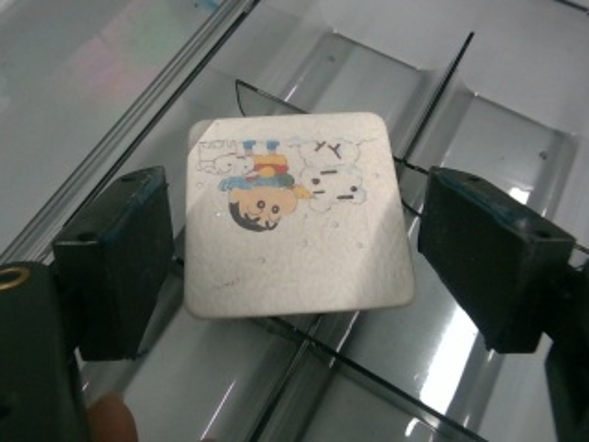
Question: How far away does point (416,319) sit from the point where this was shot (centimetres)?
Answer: 12.9 centimetres

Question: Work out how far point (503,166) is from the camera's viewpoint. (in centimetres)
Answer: 15.2 centimetres

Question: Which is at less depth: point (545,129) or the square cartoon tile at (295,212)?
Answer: the square cartoon tile at (295,212)

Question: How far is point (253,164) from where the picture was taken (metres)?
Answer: 0.104 metres

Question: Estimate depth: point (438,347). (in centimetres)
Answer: 12.6 centimetres

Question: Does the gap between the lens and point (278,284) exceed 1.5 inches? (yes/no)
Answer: yes

